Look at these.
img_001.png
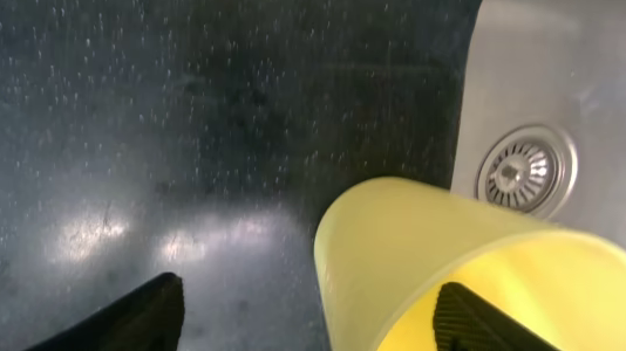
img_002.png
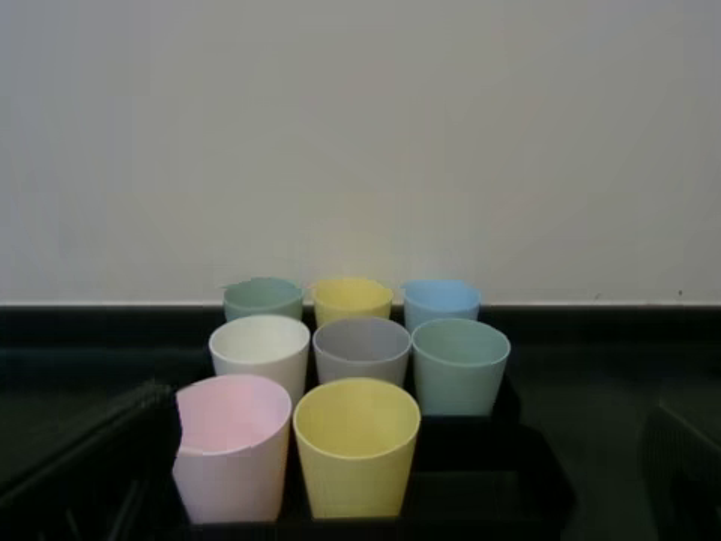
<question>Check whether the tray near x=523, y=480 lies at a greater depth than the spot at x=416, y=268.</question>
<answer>Nope.</answer>
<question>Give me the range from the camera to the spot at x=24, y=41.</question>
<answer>Approx. 44.4 centimetres.</answer>
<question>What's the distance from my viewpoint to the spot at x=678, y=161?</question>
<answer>Approx. 48.7 centimetres.</answer>
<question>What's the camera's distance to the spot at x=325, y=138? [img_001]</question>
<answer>Approx. 15.4 centimetres.</answer>
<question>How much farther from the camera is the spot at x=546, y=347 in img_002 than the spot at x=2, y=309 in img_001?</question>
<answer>39.8 centimetres.</answer>
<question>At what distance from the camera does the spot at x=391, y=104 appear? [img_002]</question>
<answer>Approx. 46.2 centimetres.</answer>
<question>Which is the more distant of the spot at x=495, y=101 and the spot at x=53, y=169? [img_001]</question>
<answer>The spot at x=495, y=101.</answer>
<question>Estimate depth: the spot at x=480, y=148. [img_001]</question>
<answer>Approx. 17.3 centimetres.</answer>
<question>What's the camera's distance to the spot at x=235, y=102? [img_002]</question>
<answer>Approx. 45.9 centimetres.</answer>
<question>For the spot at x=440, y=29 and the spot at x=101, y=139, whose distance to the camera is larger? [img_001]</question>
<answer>The spot at x=440, y=29.</answer>
